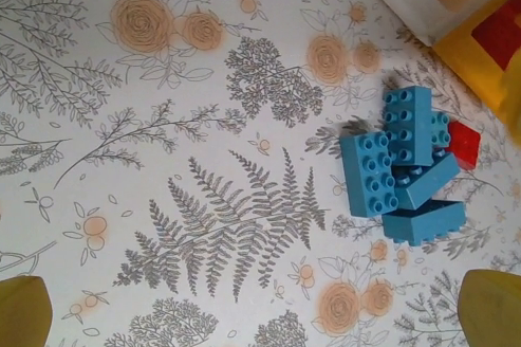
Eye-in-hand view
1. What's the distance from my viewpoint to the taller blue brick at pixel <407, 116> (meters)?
0.327 meters, roughly.
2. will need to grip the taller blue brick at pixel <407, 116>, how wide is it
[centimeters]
3.6 centimeters or so.
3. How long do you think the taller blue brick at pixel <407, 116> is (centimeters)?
Around 6.2 centimeters long.
